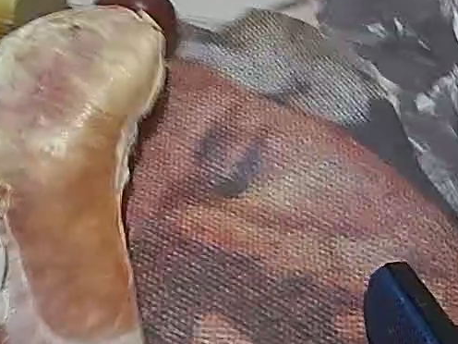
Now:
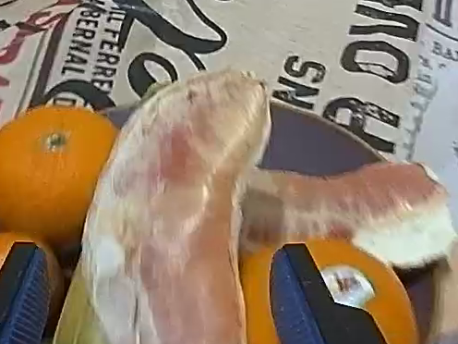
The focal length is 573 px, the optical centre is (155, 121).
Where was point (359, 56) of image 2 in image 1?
out of view
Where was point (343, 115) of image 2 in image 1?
out of view
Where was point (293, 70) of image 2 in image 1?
out of view
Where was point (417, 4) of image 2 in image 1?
out of view
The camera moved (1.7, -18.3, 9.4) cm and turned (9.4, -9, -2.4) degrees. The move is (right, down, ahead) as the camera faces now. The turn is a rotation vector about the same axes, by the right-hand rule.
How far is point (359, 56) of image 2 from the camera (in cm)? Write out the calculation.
In image 1: out of view, so can't triangulate
Estimated depth ≈ 30.3 cm
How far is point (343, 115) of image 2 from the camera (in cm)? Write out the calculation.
In image 1: out of view, so can't triangulate
Estimated depth ≈ 27.9 cm
